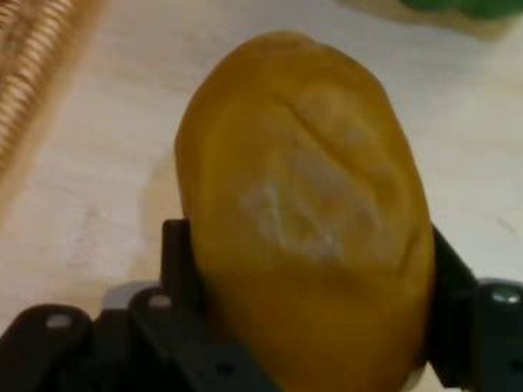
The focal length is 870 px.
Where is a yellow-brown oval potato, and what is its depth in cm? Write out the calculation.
Location: (307, 211)
Edge pixels: (193, 250), (423, 194)
Span in pixels = √((423 - 193)² + (250 - 194)²) = 237 px
True span ≈ 4.2 cm
Depth = focal length · true span / span in pixels = 870 · 4.2 / 237 = 15.4 cm
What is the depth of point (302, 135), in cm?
15.5
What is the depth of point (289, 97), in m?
0.159
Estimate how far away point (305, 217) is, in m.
0.150
